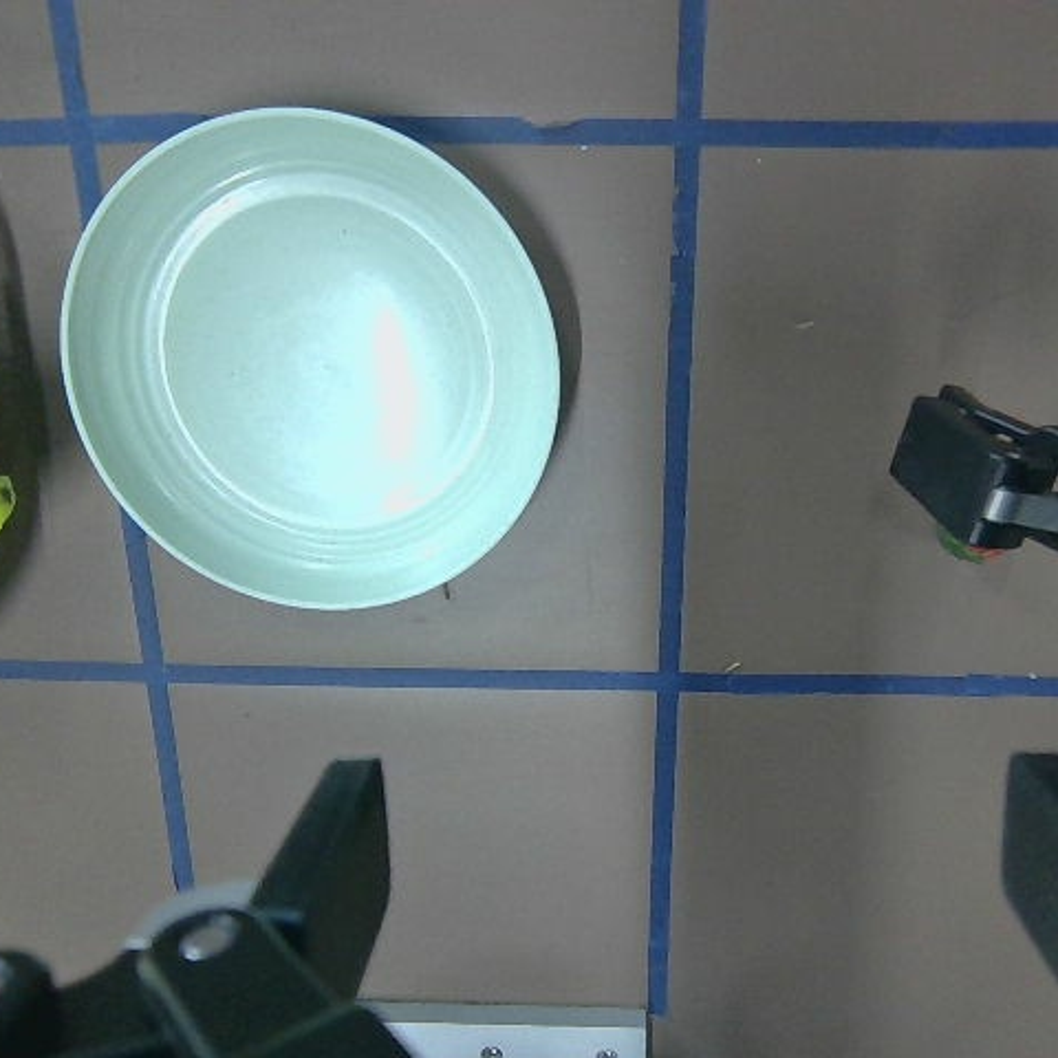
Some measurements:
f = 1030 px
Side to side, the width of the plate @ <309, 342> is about 19.3 cm.
